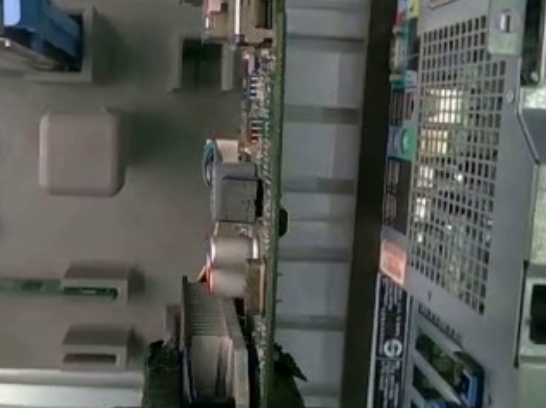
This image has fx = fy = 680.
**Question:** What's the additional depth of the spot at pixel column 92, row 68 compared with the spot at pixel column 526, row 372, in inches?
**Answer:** 3.6 inches

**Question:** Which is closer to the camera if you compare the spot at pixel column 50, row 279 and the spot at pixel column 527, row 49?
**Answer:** the spot at pixel column 527, row 49

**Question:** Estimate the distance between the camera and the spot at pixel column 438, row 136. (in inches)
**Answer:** 12.1 inches

